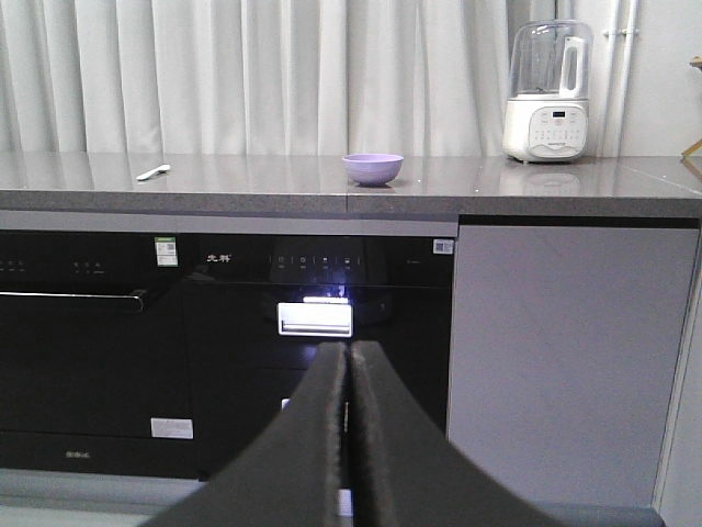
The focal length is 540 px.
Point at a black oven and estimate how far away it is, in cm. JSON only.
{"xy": [155, 350], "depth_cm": 123.2}
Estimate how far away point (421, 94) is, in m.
1.563
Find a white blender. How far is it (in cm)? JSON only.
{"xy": [546, 103], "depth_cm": 136.5}
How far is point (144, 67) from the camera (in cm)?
168.1
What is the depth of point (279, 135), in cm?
164.7
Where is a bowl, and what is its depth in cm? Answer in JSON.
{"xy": [369, 169], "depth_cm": 111.0}
